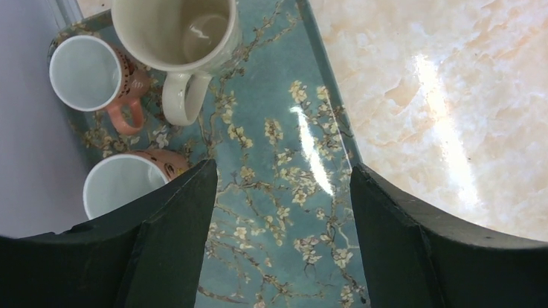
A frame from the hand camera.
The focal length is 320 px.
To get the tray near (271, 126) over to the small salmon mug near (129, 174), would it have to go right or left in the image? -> left
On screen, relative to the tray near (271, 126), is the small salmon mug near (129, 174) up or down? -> down
